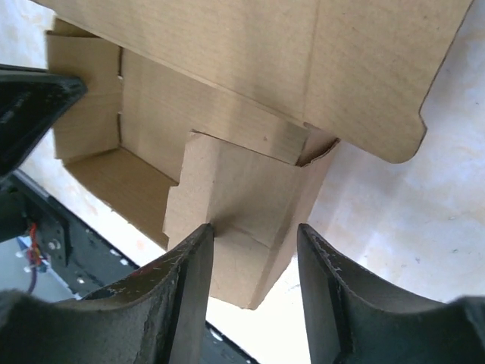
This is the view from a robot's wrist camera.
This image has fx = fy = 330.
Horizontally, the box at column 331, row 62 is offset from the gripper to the right.
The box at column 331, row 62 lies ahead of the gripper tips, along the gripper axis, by 0.015 metres.
